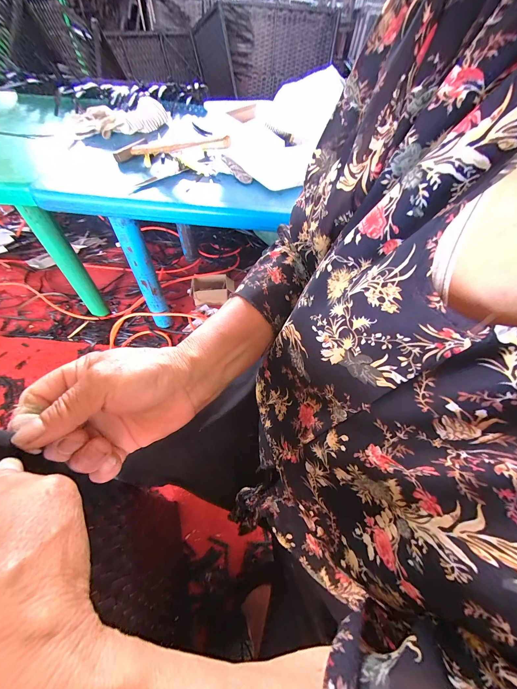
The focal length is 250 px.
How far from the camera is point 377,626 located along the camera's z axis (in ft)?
0.52

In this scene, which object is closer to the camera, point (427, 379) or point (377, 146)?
point (427, 379)

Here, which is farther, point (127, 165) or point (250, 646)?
point (127, 165)

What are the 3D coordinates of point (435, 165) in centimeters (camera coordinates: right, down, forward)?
(8.1, -8.3, 12.1)

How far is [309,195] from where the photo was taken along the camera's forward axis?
21.4cm

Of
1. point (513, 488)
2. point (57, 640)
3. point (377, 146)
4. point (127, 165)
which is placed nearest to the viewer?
point (57, 640)

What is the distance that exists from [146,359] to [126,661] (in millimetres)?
129

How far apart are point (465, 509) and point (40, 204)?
72.5 centimetres

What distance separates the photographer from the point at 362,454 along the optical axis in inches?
5.89

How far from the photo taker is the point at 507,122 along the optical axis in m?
0.11

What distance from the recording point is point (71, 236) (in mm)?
1193

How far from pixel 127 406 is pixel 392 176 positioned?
0.675 ft

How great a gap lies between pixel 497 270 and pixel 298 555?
0.27 metres

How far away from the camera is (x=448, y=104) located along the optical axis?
0.403 feet

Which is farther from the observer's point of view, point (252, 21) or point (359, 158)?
point (252, 21)

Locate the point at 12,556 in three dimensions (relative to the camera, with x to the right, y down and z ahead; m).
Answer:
(-0.077, 0.066, 0.075)

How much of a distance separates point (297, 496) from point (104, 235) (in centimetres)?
146.4

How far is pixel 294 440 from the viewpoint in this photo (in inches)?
8.28

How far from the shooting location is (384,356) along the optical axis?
14.5 centimetres

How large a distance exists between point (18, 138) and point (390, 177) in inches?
37.92

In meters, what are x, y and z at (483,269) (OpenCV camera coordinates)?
(0.105, -0.035, 0.123)

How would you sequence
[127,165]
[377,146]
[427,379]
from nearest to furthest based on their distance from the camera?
[427,379], [377,146], [127,165]

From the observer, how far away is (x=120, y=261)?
3.841 feet
